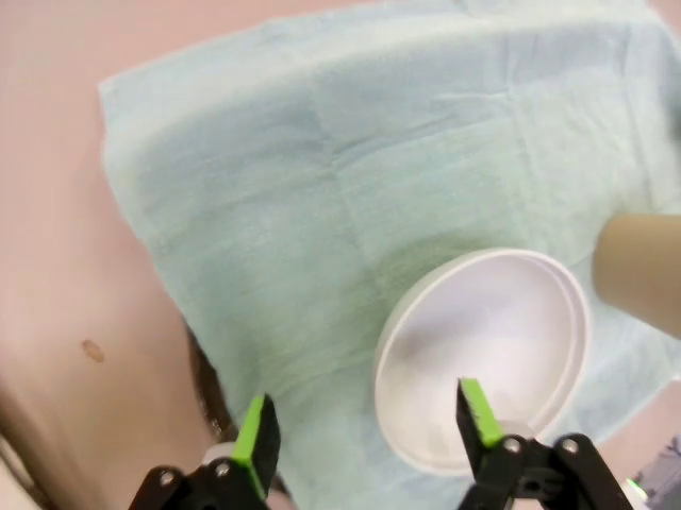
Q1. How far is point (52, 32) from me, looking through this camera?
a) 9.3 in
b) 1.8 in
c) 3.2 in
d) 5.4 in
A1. d

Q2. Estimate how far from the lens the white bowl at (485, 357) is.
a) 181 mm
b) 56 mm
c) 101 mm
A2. a

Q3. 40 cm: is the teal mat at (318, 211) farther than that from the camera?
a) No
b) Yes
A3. a

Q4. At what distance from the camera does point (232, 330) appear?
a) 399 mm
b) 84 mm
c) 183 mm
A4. c

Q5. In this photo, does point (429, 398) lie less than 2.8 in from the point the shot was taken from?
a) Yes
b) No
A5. b

